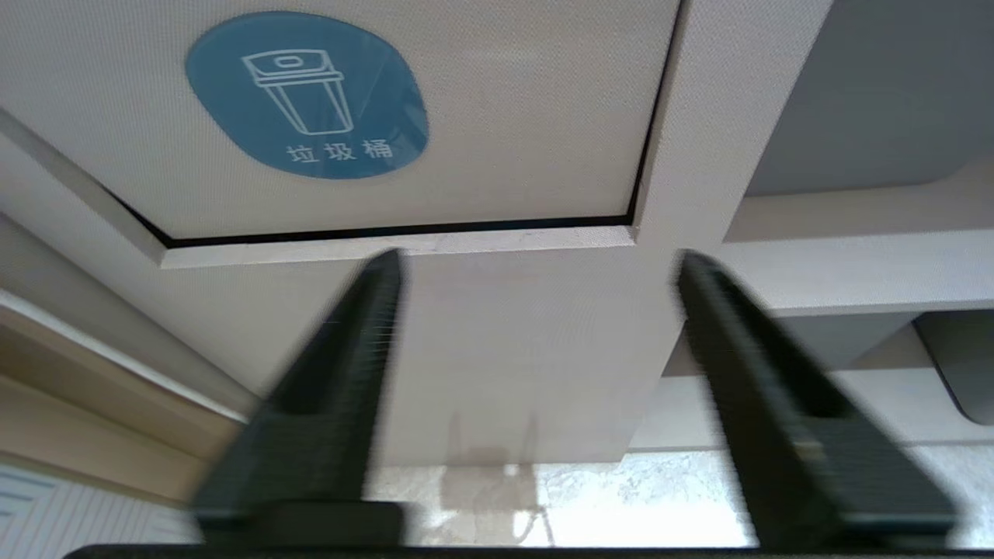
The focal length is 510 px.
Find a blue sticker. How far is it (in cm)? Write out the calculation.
Pixel: (305, 88)
Edges: (190, 83), (423, 107)
Span in pixels = √((423 - 190)² + (107 - 83)²) = 234 px
Physical span ≈ 9.3 cm
Depth = focal length × physical span / span in pixels = 510 × 9.3 / 234 = 20.3 cm
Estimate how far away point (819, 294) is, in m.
0.389
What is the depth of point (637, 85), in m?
0.210
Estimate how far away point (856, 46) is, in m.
0.311
